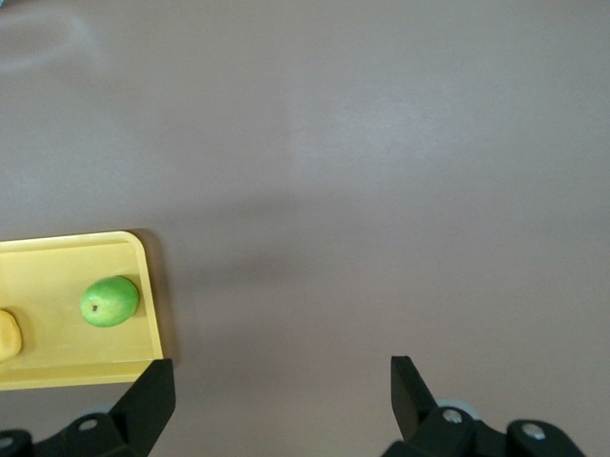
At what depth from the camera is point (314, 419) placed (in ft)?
2.171

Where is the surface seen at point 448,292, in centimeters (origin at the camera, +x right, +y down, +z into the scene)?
(23.3, 10.4, 60.8)

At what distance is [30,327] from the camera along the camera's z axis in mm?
653

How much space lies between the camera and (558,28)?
528 mm

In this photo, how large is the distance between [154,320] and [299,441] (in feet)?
1.125

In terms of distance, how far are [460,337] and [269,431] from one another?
38.2 centimetres

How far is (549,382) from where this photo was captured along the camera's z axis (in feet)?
2.059

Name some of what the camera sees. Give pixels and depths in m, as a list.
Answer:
- apple (109, 302): 0.567 m

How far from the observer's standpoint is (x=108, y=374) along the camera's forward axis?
63.5 centimetres

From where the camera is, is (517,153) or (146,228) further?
(146,228)

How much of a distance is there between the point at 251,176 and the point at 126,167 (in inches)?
8.08

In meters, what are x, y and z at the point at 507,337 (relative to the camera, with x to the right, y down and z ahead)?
(0.338, 0.182, 0.617)

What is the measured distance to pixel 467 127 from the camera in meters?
0.560

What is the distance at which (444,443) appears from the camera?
9.3cm

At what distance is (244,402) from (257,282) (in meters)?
0.229

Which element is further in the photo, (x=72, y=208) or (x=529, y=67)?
(x=72, y=208)

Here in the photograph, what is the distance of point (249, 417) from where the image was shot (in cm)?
66.7
